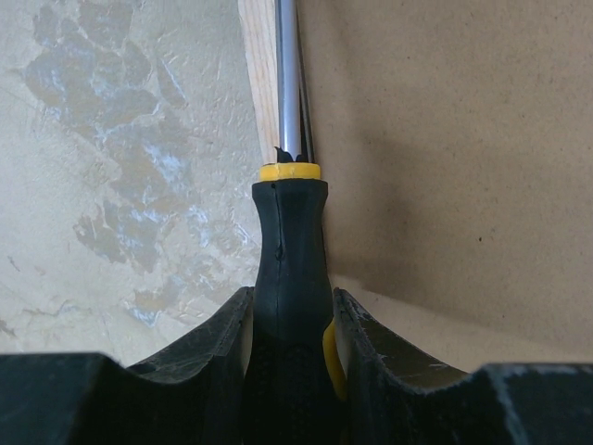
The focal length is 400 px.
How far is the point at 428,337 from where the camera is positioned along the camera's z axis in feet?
0.511

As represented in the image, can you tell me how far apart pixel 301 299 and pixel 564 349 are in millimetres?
97

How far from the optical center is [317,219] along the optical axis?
0.123 meters

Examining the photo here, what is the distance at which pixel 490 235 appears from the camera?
0.134 meters

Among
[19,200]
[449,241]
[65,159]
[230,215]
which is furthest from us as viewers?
[19,200]

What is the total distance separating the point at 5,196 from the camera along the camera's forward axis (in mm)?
249

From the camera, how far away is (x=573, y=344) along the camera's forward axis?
0.134 metres

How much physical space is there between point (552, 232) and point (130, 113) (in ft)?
0.581

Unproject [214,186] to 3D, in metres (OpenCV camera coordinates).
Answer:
(-0.037, -0.016, 0.182)

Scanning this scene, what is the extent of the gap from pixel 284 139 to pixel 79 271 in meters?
0.184

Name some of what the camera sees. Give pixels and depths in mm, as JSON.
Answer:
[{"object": "screwdriver", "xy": [291, 241], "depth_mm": 119}]

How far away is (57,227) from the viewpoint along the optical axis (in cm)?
24.0

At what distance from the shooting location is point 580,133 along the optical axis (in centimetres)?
11.5

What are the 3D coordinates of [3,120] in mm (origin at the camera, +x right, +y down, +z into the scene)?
(-162, -56, 223)

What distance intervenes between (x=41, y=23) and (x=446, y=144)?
188 millimetres

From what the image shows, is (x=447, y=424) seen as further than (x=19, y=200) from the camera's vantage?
No

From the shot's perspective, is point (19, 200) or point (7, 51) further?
point (19, 200)

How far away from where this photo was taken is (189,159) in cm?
18.2
